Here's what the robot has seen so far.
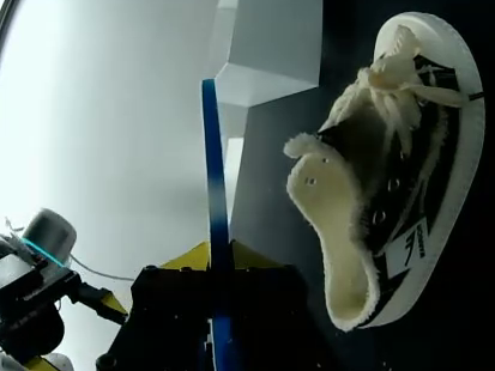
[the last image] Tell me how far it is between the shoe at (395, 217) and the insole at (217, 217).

roughly 9.5 centimeters

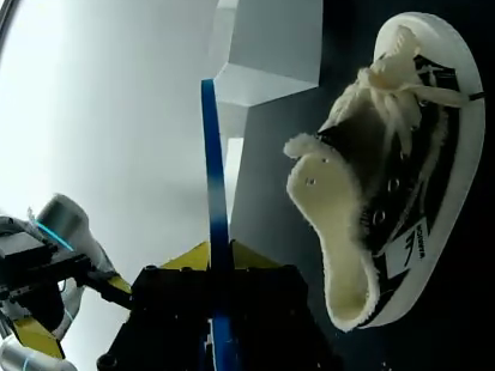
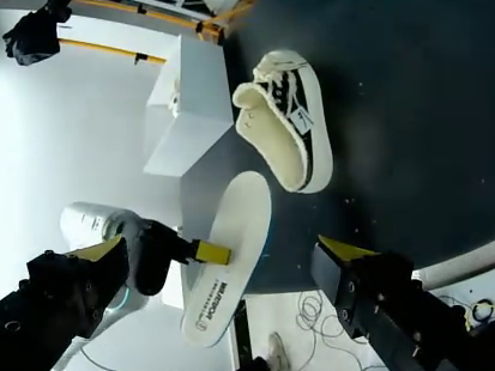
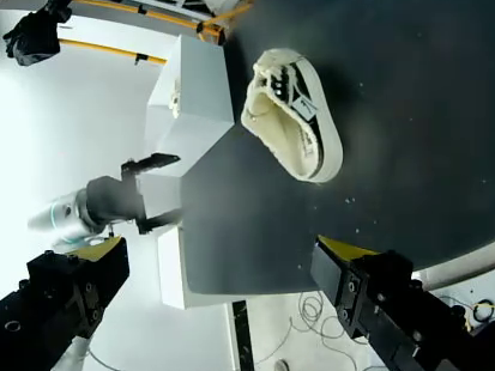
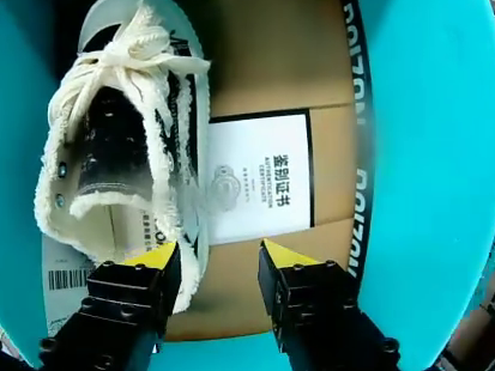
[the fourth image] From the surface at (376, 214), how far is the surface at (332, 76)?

roughly 21.7 centimeters

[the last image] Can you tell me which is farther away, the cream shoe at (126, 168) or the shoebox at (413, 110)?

the shoebox

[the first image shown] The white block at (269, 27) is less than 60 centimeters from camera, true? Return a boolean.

true

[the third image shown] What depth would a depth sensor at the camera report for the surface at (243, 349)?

roughly 163.9 centimeters

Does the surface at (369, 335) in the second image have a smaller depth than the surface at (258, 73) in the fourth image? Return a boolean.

true

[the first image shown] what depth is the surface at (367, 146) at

roughly 11.9 centimeters

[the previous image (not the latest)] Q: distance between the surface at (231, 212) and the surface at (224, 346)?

roughly 155.9 centimeters

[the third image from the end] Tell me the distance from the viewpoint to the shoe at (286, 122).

roughly 32.6 centimeters

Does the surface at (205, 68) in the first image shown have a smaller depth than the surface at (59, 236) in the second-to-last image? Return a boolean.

false

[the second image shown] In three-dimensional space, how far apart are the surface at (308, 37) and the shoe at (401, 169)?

roughly 29.6 centimeters

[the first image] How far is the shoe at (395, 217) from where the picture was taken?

roughly 12.1 centimeters

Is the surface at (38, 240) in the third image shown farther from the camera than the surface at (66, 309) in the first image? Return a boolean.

false

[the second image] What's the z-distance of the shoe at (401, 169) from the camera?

roughly 11.8 centimeters

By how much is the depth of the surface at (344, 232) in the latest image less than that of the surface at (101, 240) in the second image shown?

125.7 centimeters

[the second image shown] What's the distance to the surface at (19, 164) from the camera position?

roughly 124.4 centimeters

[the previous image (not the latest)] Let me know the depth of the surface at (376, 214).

roughly 28.9 centimeters

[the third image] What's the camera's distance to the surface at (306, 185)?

roughly 34.9 centimeters

